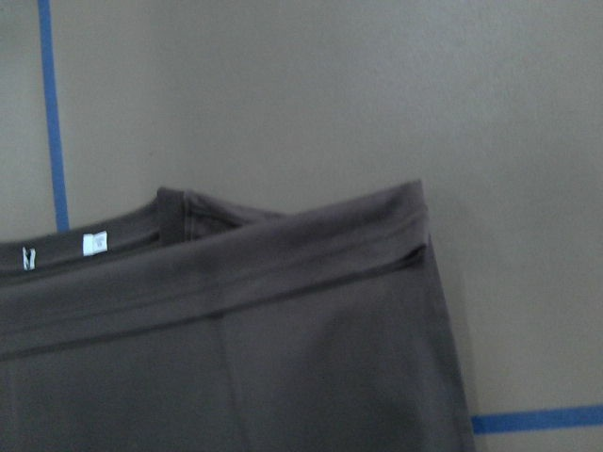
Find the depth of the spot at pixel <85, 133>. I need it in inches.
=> 11.8 in
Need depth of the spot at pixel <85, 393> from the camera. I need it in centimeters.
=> 27.9 cm
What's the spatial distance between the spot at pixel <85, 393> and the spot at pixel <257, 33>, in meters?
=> 0.255 m
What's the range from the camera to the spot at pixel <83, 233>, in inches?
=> 11.4 in
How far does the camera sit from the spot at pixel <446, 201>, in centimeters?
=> 23.7 cm
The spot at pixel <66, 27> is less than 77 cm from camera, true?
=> yes
